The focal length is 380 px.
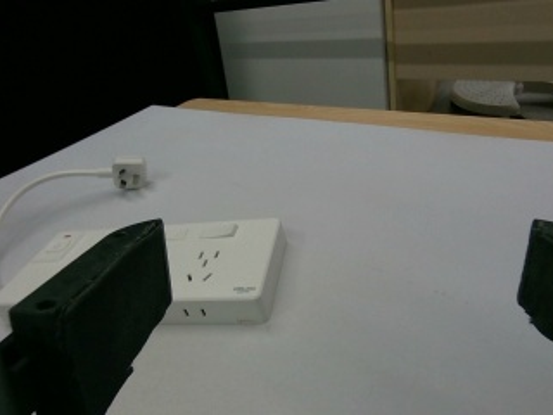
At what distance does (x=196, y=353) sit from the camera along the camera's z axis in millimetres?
244

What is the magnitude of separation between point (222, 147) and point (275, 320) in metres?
0.309

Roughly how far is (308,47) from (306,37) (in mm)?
41

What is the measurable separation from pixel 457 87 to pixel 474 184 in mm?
1677

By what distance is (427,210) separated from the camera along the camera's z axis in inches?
12.14

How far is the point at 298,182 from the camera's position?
39.2 cm

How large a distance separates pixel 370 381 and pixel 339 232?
13.2 cm

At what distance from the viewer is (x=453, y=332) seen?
212 millimetres

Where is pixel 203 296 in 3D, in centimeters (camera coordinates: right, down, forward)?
(-4.8, 5.8, 25.2)

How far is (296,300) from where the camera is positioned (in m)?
0.262

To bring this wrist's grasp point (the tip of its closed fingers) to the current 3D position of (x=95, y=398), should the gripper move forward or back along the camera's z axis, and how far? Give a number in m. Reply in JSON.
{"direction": "back", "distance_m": 0.044}

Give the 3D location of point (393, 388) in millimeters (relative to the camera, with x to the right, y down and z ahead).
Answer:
(62, 96, 195)

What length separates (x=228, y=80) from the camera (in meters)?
1.849

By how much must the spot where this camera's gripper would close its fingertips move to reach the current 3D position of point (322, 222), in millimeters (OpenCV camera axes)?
(22, 6, 216)

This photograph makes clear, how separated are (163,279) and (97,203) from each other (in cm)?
40.3

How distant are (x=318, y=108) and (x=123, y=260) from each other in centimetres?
57.3

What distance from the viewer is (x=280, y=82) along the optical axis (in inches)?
67.05

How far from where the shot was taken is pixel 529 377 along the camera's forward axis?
18.1 centimetres

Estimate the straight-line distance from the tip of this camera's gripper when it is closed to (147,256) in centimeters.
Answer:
5.4

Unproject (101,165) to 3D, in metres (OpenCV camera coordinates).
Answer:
(-0.243, -0.059, 0.546)

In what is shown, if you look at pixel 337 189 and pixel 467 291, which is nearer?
pixel 467 291

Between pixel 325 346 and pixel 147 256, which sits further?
pixel 325 346

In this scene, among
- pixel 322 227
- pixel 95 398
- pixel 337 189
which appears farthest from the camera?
pixel 337 189

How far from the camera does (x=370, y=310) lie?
23.9cm

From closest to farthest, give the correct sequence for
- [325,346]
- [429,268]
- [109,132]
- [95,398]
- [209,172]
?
[95,398], [325,346], [429,268], [209,172], [109,132]

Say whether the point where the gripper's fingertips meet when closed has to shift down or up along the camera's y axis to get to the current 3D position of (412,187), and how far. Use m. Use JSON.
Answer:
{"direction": "up", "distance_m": 0.025}

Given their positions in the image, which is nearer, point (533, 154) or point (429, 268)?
point (429, 268)
